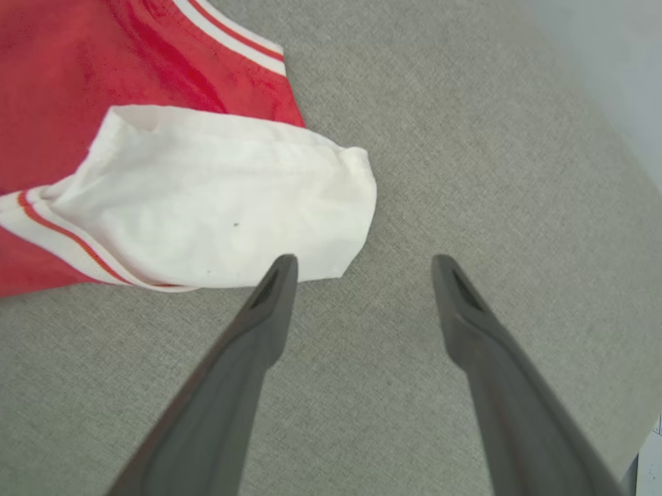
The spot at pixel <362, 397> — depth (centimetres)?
21.0 cm

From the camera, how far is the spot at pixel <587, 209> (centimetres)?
24.7 cm

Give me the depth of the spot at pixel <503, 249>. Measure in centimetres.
22.6 cm

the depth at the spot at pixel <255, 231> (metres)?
0.173 m

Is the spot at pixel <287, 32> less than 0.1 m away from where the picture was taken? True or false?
false

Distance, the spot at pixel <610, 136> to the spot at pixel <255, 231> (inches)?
11.8 in

